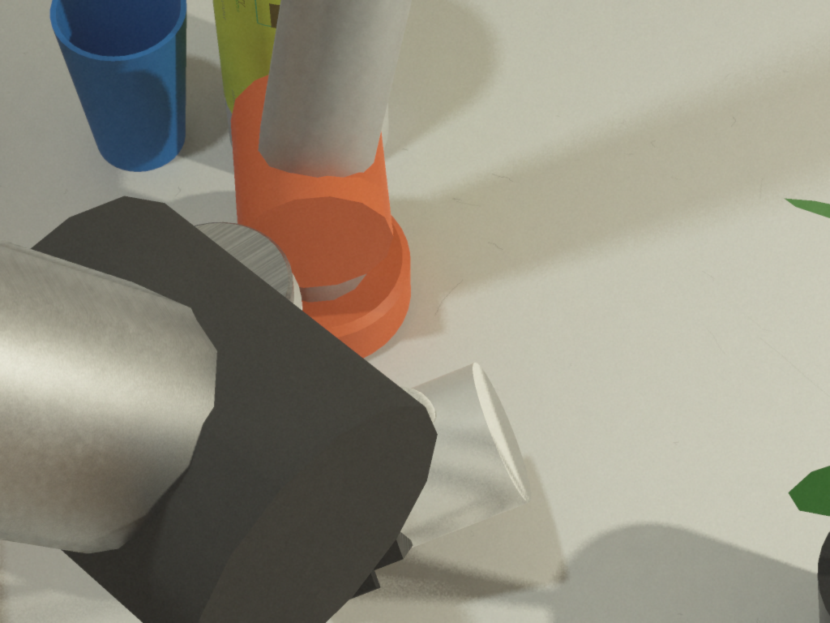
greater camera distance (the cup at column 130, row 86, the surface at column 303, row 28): cup at column 130, row 86
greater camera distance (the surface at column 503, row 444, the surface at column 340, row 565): surface at column 503, row 444
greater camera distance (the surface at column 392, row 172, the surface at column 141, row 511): surface at column 392, row 172
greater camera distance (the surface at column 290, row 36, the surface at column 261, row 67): surface at column 261, row 67
